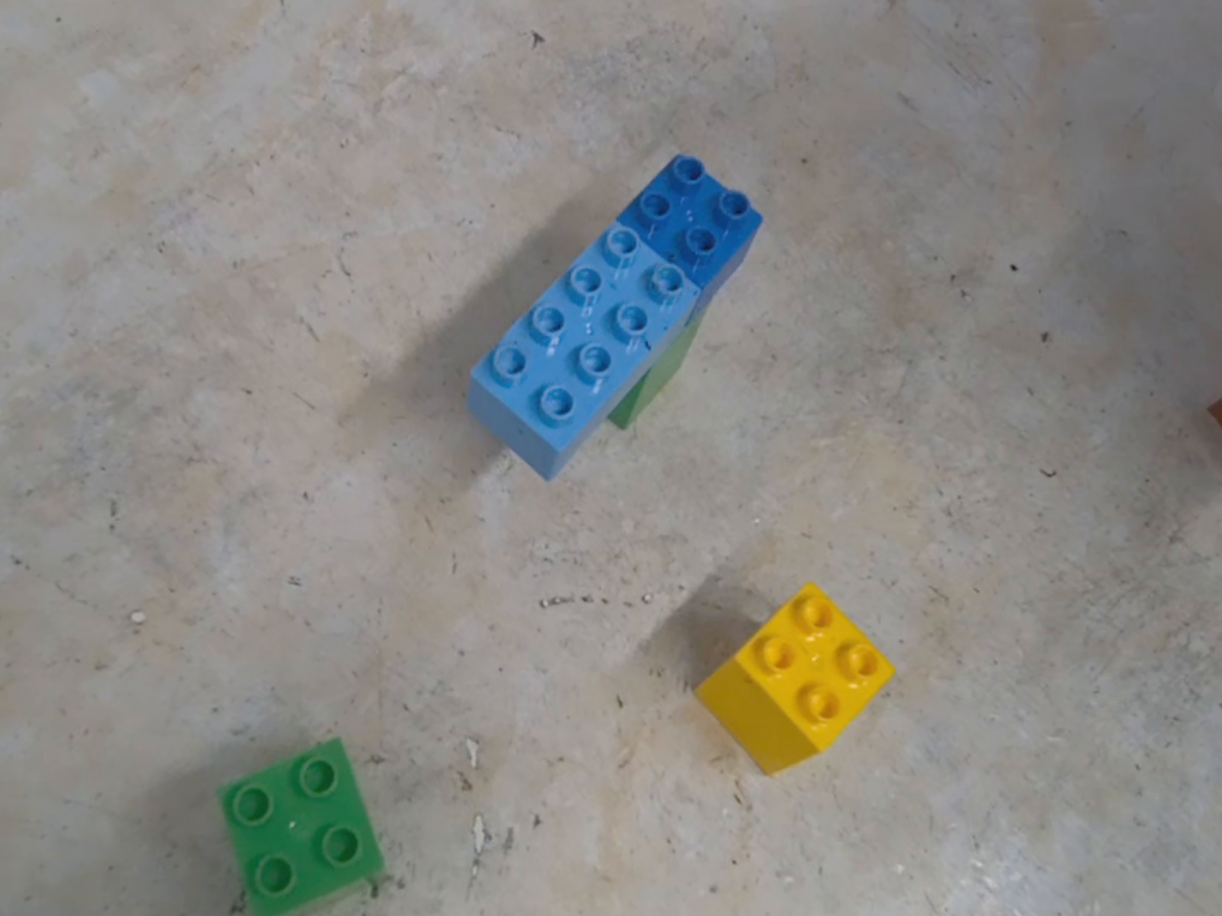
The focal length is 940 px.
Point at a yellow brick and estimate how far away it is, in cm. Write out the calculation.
Pixel: (796, 676)
Edges: (738, 743), (857, 628)
Size in pixels = √((857 - 738)² + (743 - 628)²) = 165 px
Physical size ≈ 4.4 cm
Distance from the camera = focal length × physical size / size in pixels = 940 × 4.4 / 165 = 25.1 cm
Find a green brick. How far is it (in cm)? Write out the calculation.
Pixel: (299, 832)
Edges: (237, 858), (365, 805)
Size in pixels = √((365 - 237)² + (858 - 805)²) = 139 px
Physical size ≈ 3.1 cm
Distance from the camera = focal length × physical size / size in pixels = 940 × 3.1 / 139 = 21.0 cm
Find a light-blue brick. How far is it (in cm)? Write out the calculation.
Pixel: (577, 345)
Edges: (499, 440), (658, 258)
Size in pixels = √((658 - 499)² + (440 - 258)²) = 242 px
Physical size ≈ 6.6 cm
Distance from the camera = focal length × physical size / size in pixels = 940 × 6.6 / 242 = 25.6 cm
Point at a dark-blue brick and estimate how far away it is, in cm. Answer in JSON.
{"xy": [696, 208], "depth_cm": 27.2}
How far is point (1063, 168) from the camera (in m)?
0.366
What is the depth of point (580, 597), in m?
0.287
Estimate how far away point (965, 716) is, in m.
0.287
